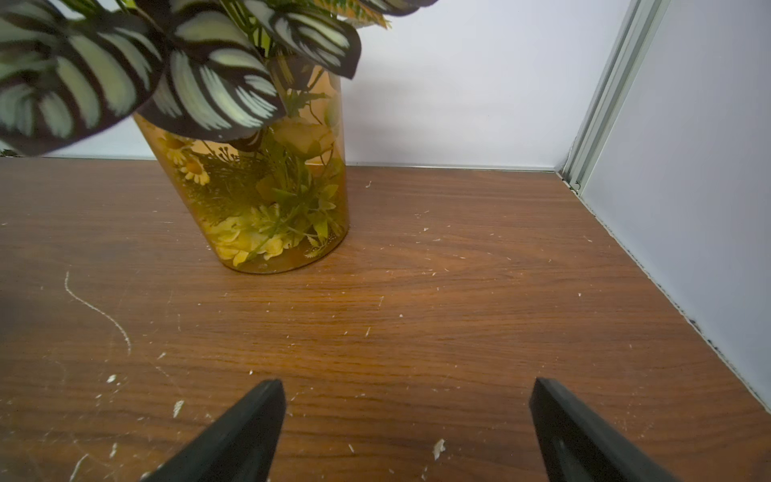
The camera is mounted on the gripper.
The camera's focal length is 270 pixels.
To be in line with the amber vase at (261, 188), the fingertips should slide 0.114 meters to the left.
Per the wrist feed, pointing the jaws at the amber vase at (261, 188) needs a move up.
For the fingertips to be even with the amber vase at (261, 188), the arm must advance 0.151 meters.
